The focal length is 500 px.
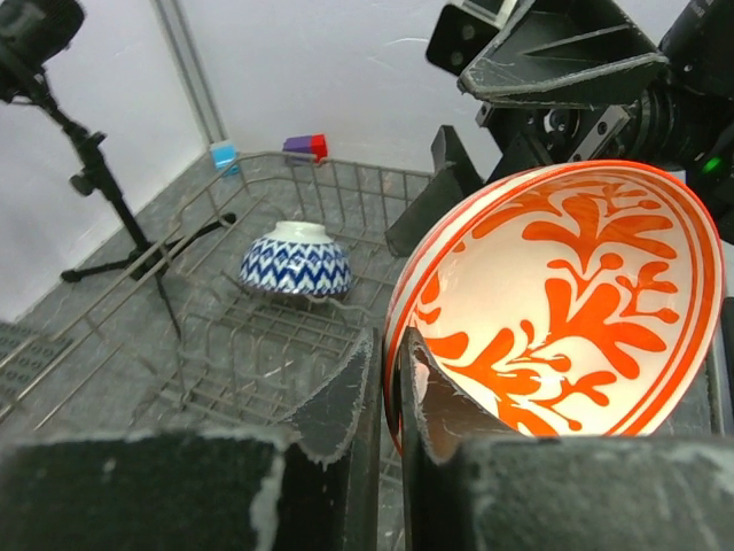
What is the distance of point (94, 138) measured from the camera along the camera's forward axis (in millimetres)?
463

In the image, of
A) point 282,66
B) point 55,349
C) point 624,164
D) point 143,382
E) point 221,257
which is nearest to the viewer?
point 624,164

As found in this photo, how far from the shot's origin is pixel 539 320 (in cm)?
18.9

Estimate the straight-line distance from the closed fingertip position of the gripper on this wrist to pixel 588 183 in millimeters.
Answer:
78

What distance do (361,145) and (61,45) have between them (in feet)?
1.348

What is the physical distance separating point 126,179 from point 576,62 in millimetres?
667

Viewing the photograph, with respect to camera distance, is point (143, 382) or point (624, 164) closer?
point (624, 164)

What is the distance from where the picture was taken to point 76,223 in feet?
2.142

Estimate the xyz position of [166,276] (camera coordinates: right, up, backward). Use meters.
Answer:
(-0.236, -0.001, -0.602)

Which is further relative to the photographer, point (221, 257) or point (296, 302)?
point (221, 257)

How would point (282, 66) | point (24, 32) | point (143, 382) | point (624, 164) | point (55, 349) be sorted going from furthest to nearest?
point (282, 66)
point (55, 349)
point (143, 382)
point (24, 32)
point (624, 164)

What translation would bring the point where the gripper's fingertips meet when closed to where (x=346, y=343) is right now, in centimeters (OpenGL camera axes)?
(-2.7, -4.8, -34.3)

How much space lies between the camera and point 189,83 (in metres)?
0.776

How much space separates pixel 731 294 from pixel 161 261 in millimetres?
587

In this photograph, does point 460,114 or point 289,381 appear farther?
point 460,114

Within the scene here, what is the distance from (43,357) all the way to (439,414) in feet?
1.840

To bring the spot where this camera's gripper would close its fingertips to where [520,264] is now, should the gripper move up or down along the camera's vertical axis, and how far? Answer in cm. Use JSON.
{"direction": "up", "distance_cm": 2.3}

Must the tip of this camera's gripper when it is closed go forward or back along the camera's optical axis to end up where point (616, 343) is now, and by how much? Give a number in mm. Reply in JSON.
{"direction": "forward", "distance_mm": 32}

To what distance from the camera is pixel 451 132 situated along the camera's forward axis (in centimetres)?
31.4

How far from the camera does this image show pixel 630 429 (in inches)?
6.66

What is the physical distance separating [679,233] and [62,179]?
0.677 meters

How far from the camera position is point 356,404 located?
8.8 cm

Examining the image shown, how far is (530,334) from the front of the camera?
0.623ft

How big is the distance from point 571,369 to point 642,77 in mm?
116

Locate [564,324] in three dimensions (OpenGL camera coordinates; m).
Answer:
(0.077, -0.019, -0.188)

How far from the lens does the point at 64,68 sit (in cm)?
60.6

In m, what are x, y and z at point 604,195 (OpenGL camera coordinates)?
(0.076, 0.025, -0.154)
